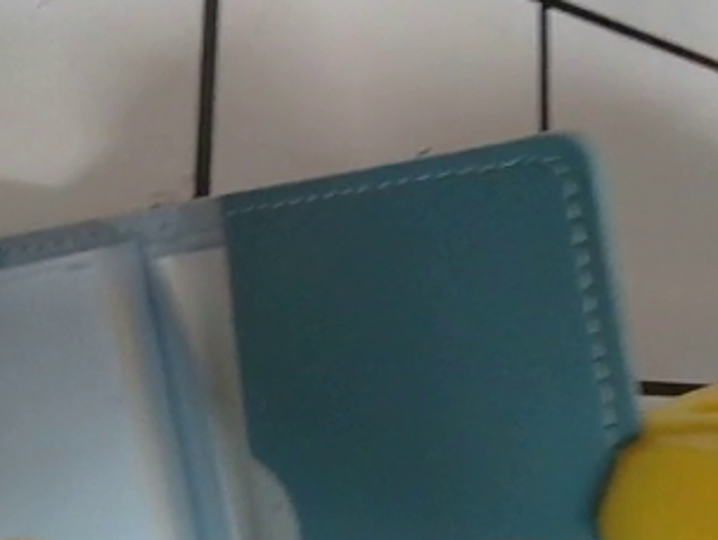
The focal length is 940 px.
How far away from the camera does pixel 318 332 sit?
0.428 ft

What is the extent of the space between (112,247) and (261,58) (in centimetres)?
5.4

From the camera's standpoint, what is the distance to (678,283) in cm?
27.6

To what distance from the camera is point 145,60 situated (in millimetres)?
173

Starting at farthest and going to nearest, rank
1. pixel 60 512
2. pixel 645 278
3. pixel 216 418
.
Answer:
pixel 645 278, pixel 216 418, pixel 60 512

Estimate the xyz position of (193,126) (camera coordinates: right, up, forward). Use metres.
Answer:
(-0.032, 0.028, 0.178)

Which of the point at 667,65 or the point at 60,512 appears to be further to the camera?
the point at 667,65

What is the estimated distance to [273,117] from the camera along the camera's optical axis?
19.1cm

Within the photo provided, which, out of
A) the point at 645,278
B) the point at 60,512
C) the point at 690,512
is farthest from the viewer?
the point at 645,278

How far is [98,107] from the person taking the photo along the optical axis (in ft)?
0.544

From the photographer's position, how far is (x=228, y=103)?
18.4 cm

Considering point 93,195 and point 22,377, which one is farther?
point 93,195

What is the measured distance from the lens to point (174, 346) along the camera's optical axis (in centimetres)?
16.0

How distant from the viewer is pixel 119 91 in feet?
0.554

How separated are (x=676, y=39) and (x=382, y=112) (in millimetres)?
122

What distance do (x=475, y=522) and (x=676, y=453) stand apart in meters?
0.027

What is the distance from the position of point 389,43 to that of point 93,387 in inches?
4.25

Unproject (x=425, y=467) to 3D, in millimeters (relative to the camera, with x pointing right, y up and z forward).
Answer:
(9, -26, 127)

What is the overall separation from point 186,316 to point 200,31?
58 millimetres

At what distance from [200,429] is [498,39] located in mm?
130

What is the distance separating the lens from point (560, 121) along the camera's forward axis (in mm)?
249

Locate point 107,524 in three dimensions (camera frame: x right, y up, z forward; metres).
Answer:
(-0.039, -0.040, 0.145)
